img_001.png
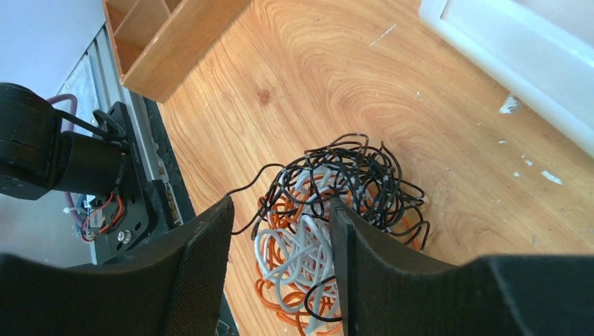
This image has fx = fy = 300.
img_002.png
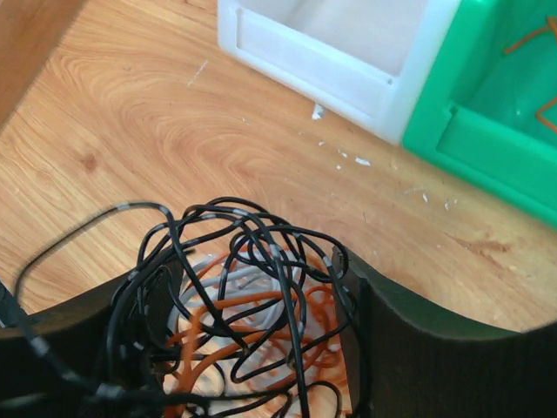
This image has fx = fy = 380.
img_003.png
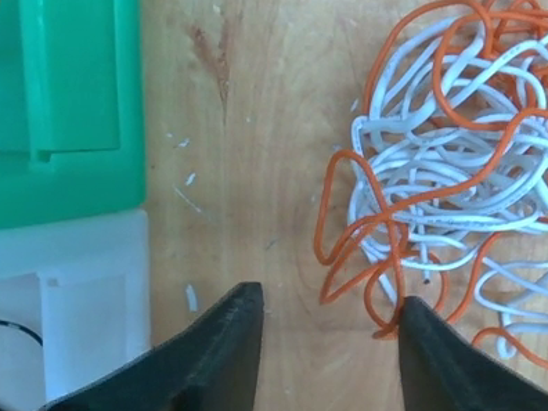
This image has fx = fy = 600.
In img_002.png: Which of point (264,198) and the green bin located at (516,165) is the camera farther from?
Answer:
point (264,198)
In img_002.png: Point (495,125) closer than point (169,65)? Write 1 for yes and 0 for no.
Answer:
1
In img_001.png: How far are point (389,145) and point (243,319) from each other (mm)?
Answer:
approximately 160 mm
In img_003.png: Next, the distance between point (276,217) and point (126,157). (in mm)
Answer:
approximately 54 mm
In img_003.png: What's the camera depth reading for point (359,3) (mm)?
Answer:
approximately 177 mm
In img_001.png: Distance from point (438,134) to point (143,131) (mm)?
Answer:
approximately 324 mm
